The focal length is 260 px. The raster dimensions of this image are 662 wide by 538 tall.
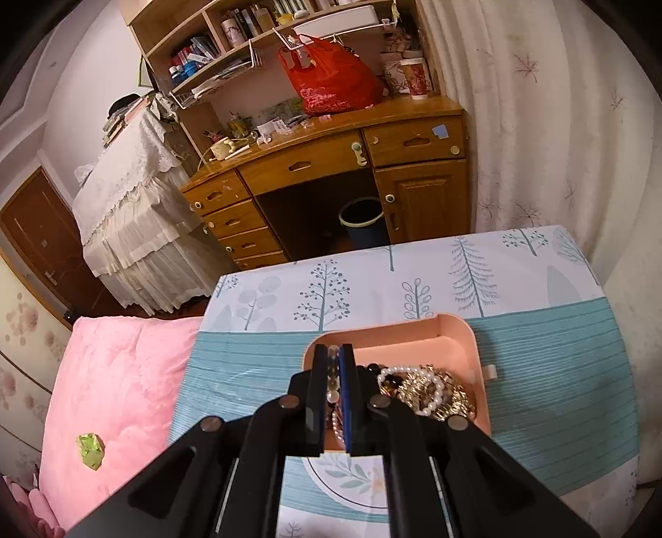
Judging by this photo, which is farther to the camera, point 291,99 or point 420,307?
point 291,99

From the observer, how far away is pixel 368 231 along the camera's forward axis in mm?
1132

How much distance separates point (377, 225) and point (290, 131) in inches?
22.00

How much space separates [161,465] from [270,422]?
0.038 metres

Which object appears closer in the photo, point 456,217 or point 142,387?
point 142,387

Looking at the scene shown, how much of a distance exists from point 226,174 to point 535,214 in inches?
40.89

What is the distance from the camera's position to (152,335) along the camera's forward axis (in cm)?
66.1

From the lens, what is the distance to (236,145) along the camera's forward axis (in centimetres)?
91.7

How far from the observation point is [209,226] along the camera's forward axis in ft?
3.663

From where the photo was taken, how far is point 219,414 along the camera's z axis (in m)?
0.293

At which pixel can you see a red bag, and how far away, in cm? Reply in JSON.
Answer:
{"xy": [331, 83], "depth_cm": 67.1}

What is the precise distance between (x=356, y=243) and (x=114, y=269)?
1689mm

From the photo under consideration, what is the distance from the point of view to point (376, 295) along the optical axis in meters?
0.335

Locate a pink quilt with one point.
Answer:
(120, 380)

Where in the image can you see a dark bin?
(362, 221)

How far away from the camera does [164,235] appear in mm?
1042

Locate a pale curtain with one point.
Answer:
(538, 123)

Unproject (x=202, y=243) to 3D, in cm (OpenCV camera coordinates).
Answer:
(-67.4, -22.0, 119.1)

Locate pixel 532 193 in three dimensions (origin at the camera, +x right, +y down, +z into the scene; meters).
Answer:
(0.448, -0.205, 0.404)

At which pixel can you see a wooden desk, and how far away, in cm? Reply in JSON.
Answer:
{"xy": [331, 165], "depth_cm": 81.1}

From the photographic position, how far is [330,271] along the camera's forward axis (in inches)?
15.42

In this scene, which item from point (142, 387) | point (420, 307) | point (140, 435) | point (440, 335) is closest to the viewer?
point (440, 335)
